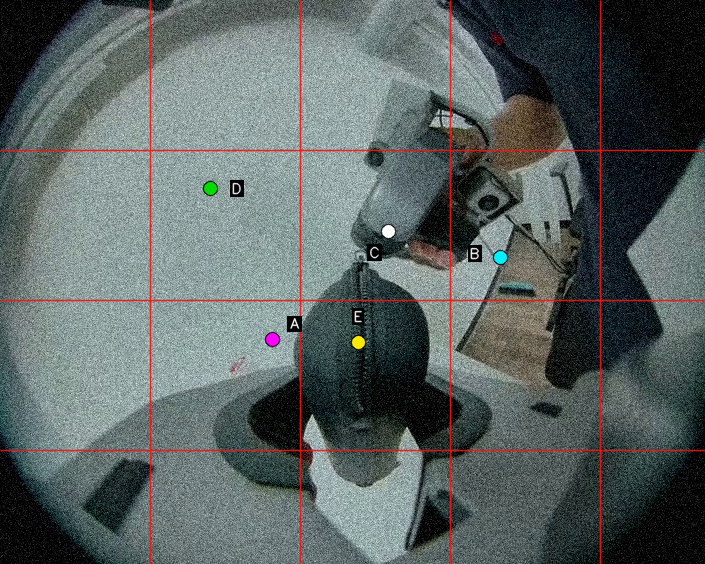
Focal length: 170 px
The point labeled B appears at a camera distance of 40.2 in.
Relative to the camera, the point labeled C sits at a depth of 2.6 in.
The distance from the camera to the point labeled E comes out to 2.2 in.
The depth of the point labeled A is 20.9 in.
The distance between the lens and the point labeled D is 16.2 in.
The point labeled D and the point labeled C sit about 26.2 in from each other.
